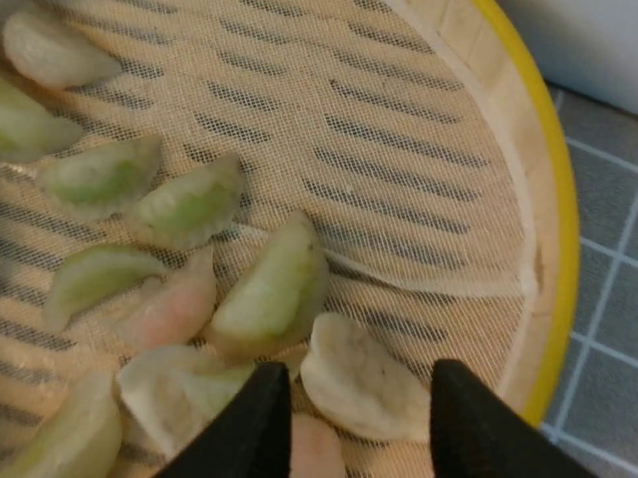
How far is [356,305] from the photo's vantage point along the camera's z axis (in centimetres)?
22.2

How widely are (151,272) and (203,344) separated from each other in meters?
0.03

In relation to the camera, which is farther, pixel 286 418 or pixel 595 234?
pixel 595 234

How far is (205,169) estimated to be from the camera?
231 millimetres

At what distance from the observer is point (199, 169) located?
0.761 ft

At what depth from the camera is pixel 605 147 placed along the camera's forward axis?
26.4 centimetres

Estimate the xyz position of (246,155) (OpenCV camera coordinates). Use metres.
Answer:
(-0.028, -0.032, 0.235)

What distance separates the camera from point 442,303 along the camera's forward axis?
0.22 metres

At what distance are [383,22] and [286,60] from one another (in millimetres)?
42

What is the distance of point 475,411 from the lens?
91 millimetres

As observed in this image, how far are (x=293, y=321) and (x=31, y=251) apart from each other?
105 mm

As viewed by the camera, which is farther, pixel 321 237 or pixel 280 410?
pixel 321 237

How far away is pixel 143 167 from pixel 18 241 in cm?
5.5

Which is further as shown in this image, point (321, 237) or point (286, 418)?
point (321, 237)

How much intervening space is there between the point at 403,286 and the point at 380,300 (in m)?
0.01

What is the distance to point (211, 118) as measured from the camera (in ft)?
0.78

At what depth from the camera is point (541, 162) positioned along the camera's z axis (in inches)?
7.65

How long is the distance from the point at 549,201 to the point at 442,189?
0.142ft

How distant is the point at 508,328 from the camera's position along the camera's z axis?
0.683ft

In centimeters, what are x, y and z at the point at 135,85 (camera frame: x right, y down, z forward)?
(-7.2, -6.1, 24.2)

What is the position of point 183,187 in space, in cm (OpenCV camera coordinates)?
(-5.0, -1.9, 22.7)
